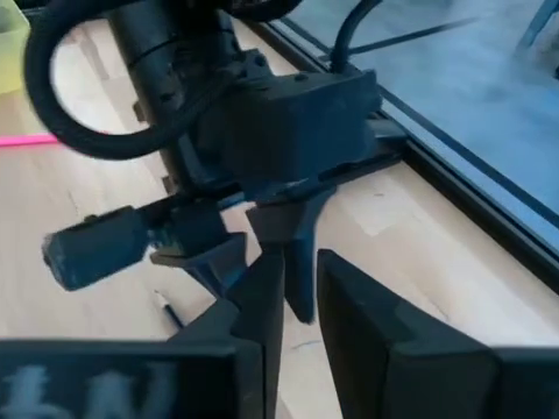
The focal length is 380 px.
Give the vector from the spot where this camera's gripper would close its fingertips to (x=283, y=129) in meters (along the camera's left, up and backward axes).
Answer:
(0.004, 0.049, -0.037)

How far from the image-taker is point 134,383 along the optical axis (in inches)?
1.31

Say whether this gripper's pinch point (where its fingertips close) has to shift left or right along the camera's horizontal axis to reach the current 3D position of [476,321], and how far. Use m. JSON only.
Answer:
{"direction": "right", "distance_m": 0.158}

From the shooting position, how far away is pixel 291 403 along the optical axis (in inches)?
10.08

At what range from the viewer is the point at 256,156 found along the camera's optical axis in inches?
6.37

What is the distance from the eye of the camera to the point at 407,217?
38.1cm

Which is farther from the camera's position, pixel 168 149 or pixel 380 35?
pixel 380 35

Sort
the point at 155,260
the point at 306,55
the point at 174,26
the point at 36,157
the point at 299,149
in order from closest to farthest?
the point at 299,149
the point at 174,26
the point at 155,260
the point at 36,157
the point at 306,55

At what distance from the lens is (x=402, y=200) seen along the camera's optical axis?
1.292ft

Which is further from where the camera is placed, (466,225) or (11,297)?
(466,225)

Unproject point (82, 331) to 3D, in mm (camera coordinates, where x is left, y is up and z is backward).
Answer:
(142, -88, -262)

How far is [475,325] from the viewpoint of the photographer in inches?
12.46

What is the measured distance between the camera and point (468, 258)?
359 mm

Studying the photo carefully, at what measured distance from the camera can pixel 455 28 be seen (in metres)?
2.937

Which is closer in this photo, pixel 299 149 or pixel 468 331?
pixel 299 149

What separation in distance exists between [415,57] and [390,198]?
2.500 meters

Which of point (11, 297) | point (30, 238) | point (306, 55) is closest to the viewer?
point (11, 297)

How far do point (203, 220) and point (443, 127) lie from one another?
83.65 inches

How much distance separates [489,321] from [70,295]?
33.8 cm

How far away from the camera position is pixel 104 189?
34.9cm

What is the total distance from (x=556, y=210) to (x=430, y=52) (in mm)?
1407

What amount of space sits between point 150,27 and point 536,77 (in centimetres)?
308.7

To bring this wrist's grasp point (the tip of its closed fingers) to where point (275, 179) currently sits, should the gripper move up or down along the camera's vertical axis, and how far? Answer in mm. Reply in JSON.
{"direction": "up", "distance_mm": 30}

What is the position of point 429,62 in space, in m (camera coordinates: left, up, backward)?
(-0.987, 0.977, -2.514)

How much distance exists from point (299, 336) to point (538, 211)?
184.6cm

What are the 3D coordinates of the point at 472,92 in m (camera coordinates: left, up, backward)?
(-1.176, 0.717, -2.336)

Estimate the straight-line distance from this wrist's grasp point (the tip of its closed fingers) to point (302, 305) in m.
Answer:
0.133
